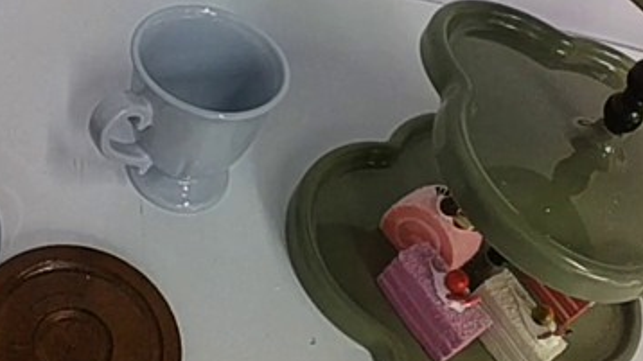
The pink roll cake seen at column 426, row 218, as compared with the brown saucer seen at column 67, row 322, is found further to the right in the image.
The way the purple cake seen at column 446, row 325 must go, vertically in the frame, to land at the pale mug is up.
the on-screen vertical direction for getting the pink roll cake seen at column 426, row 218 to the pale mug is up
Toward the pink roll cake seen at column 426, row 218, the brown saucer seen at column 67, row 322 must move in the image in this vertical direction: up.
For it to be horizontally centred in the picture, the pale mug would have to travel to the right.
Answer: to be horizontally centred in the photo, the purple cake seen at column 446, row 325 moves left.
